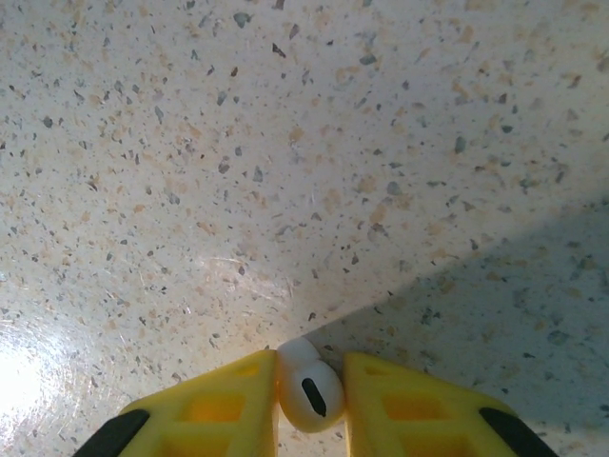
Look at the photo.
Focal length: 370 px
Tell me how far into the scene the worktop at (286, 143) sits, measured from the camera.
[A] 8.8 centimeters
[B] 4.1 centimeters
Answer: A
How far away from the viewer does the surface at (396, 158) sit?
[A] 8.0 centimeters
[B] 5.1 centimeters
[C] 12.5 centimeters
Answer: A
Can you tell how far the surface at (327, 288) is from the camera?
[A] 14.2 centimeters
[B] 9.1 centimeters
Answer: B
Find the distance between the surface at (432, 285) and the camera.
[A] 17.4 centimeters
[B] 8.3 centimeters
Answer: B
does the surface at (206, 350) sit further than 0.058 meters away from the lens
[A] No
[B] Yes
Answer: B
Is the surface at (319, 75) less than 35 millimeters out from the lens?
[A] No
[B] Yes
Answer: A
